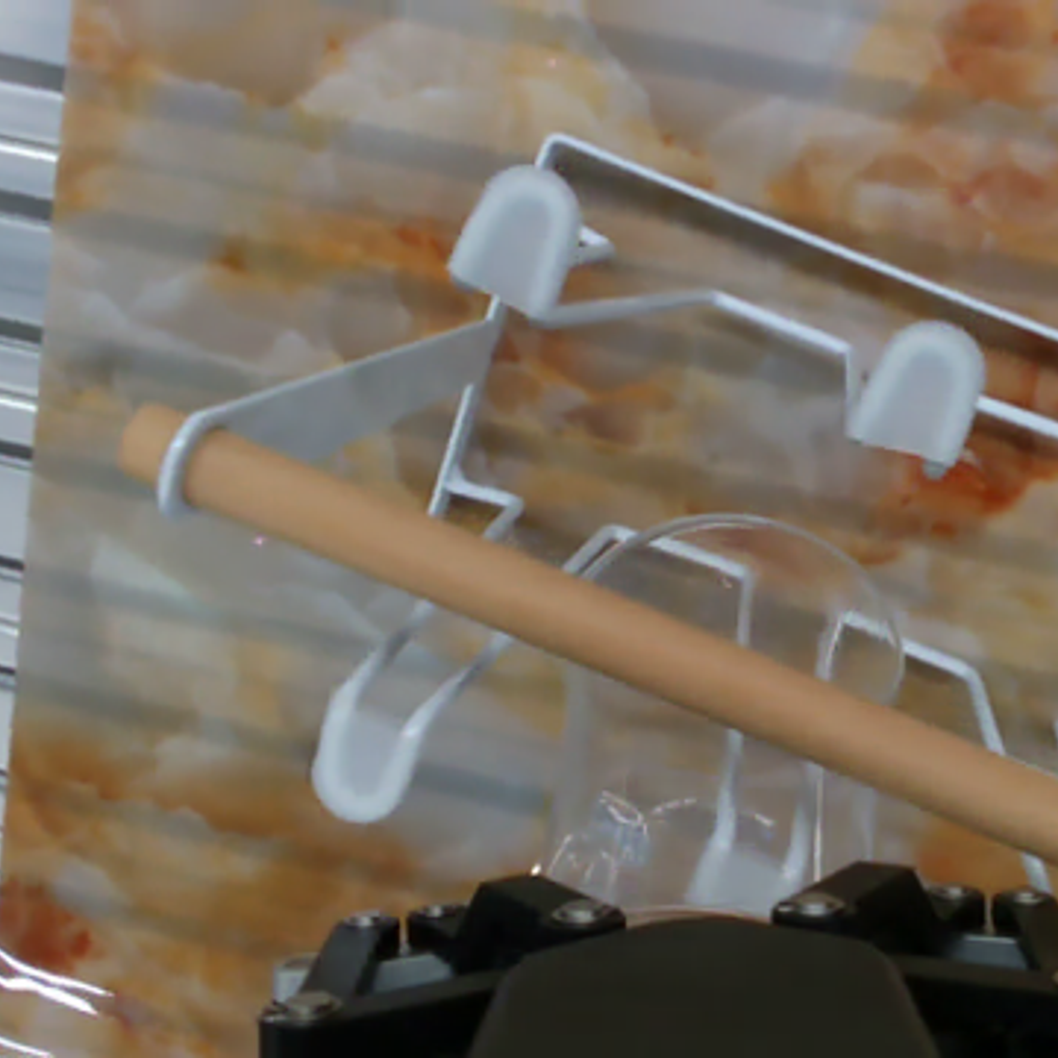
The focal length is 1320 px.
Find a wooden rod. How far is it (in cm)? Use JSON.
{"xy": [257, 486], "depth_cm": 22.8}
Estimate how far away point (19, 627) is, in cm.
45.7
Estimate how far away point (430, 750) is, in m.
0.45
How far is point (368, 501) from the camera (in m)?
0.23
